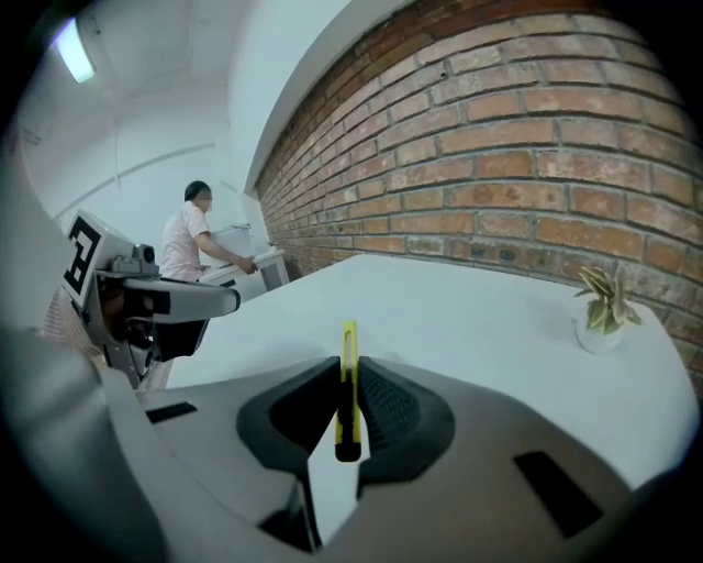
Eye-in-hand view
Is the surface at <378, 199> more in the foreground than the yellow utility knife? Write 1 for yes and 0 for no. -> 0
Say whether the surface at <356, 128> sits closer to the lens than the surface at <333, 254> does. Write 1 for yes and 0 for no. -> 1
